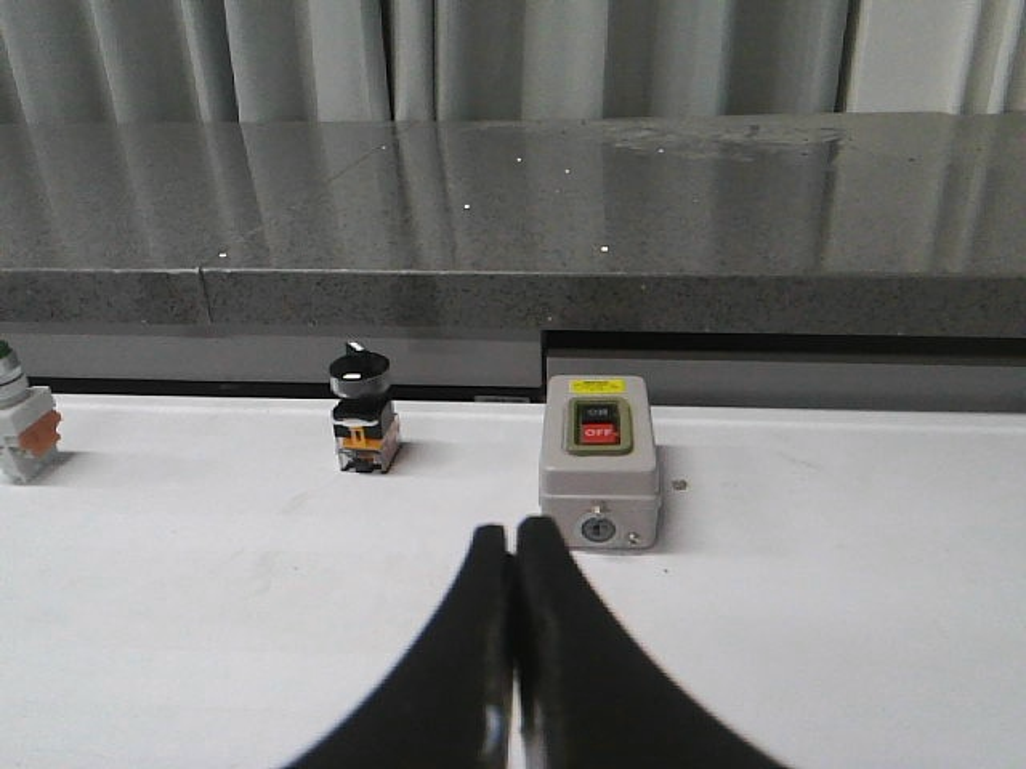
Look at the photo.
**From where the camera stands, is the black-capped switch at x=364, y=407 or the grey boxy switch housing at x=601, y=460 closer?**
grey boxy switch housing

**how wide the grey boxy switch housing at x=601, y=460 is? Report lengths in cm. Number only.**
5.8

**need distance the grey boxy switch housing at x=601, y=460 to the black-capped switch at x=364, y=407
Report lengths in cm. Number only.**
14.4

